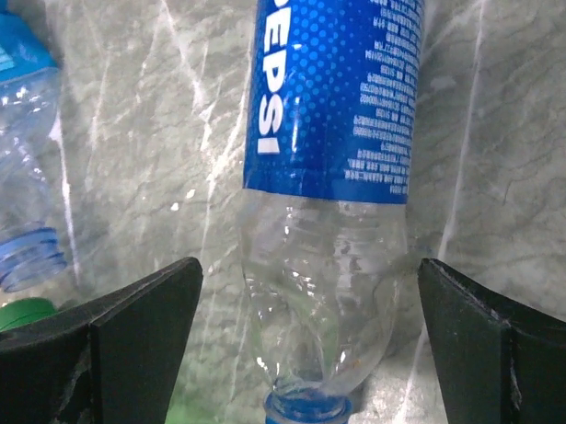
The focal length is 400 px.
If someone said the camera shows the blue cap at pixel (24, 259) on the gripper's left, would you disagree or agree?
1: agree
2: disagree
1

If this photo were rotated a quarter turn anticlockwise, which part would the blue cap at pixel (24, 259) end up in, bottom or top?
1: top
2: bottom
2

